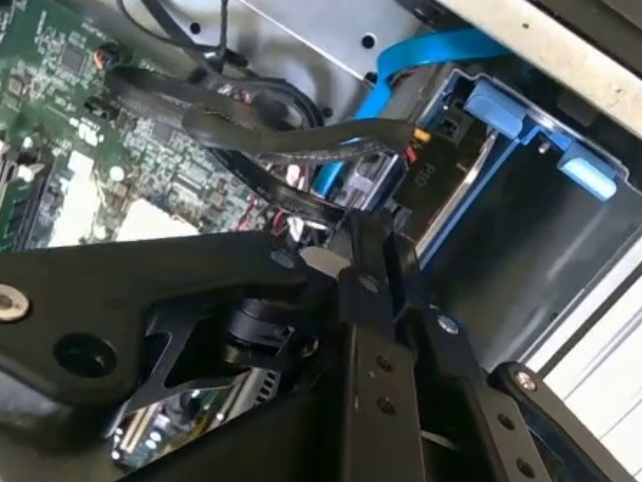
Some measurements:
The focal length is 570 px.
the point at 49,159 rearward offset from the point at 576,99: 197 mm
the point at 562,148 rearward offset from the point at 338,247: 34 mm
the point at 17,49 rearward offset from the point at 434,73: 158 mm
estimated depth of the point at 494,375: 116 mm
